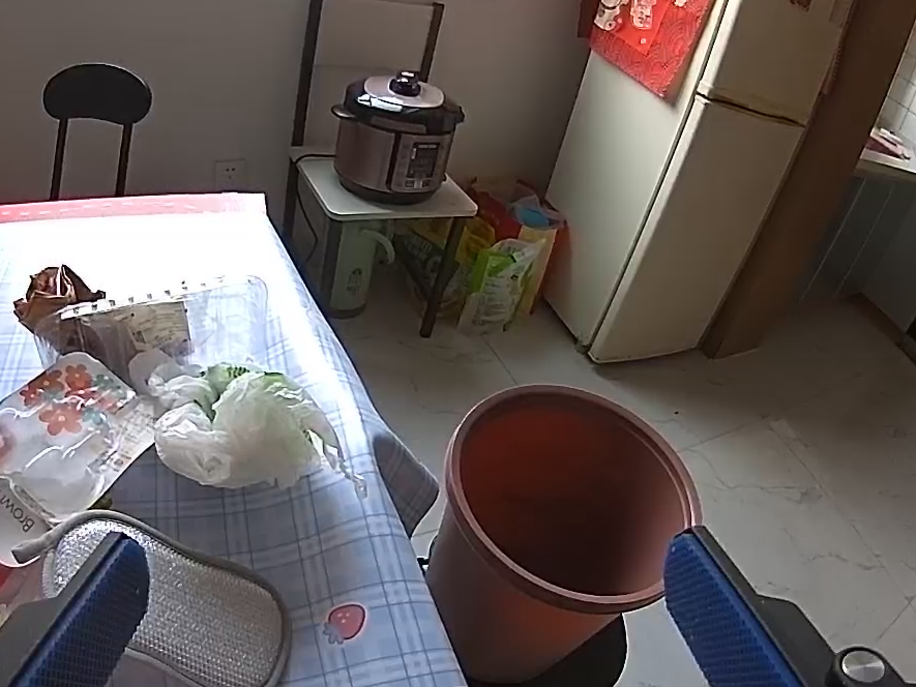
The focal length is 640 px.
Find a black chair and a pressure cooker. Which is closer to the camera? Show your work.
Black chair: at (97, 92), depth ≈ 107.3 cm
Pressure cooker: at (400, 137), depth ≈ 135.7 cm
Comparison: 107.3 < 135.7
Closer: black chair
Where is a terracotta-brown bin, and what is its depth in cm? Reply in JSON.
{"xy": [560, 502], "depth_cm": 73.1}
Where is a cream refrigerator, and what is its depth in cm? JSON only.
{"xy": [689, 150], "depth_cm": 139.4}
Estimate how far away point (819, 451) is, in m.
1.767
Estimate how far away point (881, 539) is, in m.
1.510
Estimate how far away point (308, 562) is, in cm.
42.1
